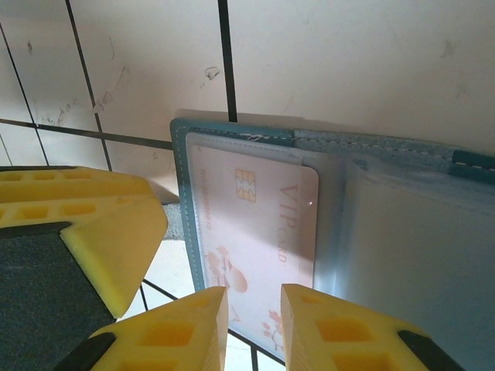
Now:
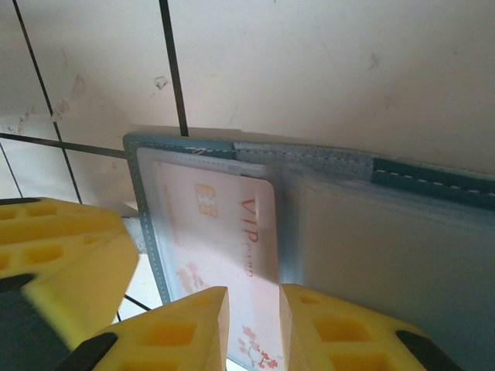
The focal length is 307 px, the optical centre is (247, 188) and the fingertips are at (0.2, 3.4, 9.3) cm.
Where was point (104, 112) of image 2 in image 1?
[150, 103]
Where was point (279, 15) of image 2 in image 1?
[346, 3]
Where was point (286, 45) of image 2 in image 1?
[352, 34]
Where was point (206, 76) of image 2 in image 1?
[262, 66]
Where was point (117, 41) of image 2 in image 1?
[169, 33]
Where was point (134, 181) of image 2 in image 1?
[178, 167]
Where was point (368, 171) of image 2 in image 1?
[444, 163]
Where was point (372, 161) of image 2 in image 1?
[451, 153]
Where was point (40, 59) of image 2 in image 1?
[87, 51]
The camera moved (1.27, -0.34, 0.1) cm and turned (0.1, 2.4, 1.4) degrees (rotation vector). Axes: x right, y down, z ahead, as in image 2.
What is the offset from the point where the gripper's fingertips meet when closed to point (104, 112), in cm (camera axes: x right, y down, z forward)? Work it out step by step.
In image 1: (150, 103)
Lens distortion: small
Without the rotation = (150, 103) rotated by (-0.1, -2.4, -1.4) degrees = (134, 105)
Disparity in x = 134 - 104 = 30 px
Pixels from centre = 134 - 247 = -113 px
Depth = (focal length × move right - pixels from centre × move ahead) / disparity = (307 × 1.27 - (-113) × 0.1) / 30 = (389.89 - (-11.3)) / 30 = 401.19 / 30 = 13.4 cm
Right of the camera = (x - centre x) × depth / focal length = (104 - 247) × 13.4 / 307 = -6.2 cm
Down from the camera = (y - centre y) × depth / focal length = (112 - 188) × 13.4 / 307 = -3.3 cm
From the fingertips = (right, down, depth) - fingertips = (-6.2, -3.3, 13.4) - (0.2, 3.4, 9.3) = (-6.4, -6.7, 4.1) cm
Would closing now pinch that exact spot? no
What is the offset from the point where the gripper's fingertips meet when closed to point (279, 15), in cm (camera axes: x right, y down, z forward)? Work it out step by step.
In image 1: (346, 3)
Lens distortion: small
Without the rotation = (346, 3) rotated by (-0.1, -2.4, -1.4) degrees = (327, 4)
Disparity in x = 327 - 279 = 48 px
Pixels from centre = 327 - 247 = 80 px
Depth = (focal length × move right - pixels from centre × move ahead) / disparity = (307 × 1.27 - 80 × 0.1) / 48 = (389.89 - 8) / 48 = 381.89 / 48 = 8.0 cm
Right of the camera = (x - centre x) × depth / focal length = (279 - 247) × 8.0 / 307 = 0.8 cm
Down from the camera = (y - centre y) × depth / focal length = (15 - 188) × 8.0 / 307 = -4.5 cm
From the fingertips = (right, down, depth) - fingertips = (0.8, -4.5, 8.0) - (0.2, 3.4, 9.3) = (0.6, -7.9, -1.3) cm
Would closing now pinch that exact spot? no
